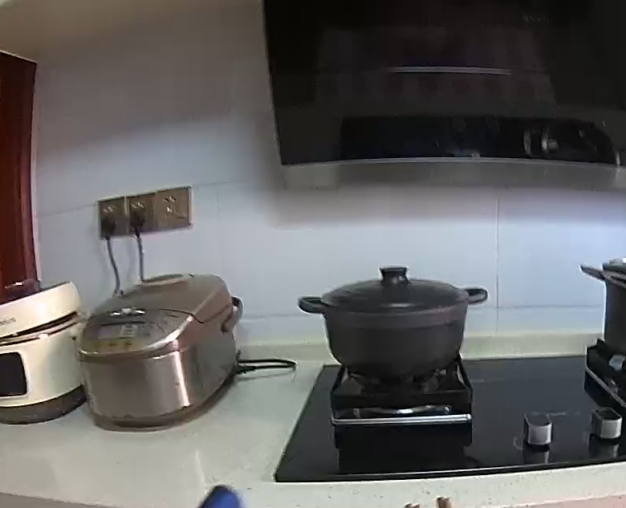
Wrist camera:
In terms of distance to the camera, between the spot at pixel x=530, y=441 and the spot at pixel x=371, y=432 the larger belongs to the spot at pixel x=371, y=432.
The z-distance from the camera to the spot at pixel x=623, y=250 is 964 mm.
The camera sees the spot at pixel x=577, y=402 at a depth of 684 mm.
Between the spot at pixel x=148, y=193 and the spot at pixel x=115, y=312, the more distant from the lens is the spot at pixel x=148, y=193.
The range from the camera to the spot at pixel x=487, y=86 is 812 mm.
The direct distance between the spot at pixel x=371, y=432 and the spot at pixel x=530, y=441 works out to 227 mm.
